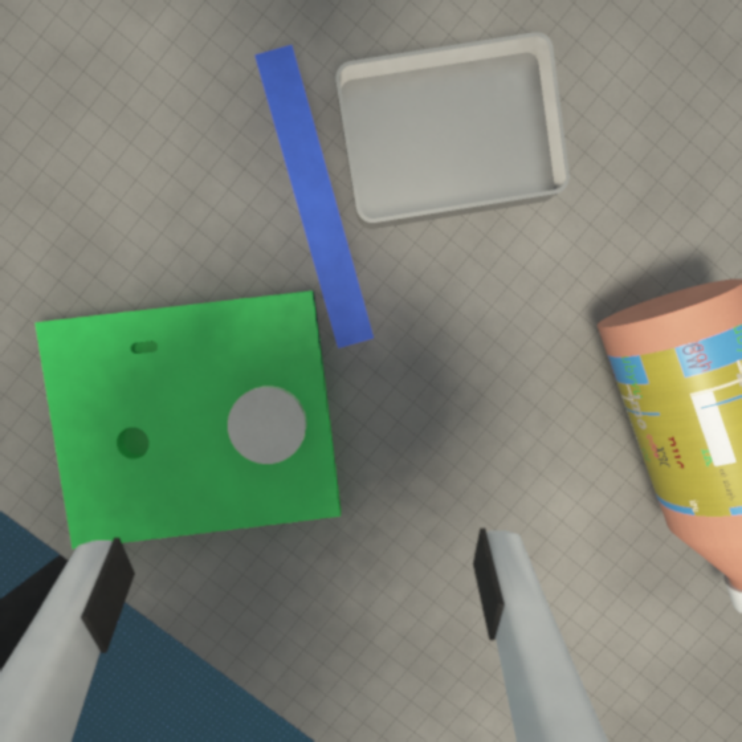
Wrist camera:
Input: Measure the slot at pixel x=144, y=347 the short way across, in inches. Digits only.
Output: 0.2
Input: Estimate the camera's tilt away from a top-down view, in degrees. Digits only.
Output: 5
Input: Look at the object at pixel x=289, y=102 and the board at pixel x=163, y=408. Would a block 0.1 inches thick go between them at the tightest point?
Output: yes
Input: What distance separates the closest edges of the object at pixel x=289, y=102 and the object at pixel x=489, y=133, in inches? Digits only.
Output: 0.4
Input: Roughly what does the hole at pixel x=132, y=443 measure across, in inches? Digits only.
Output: 0.7
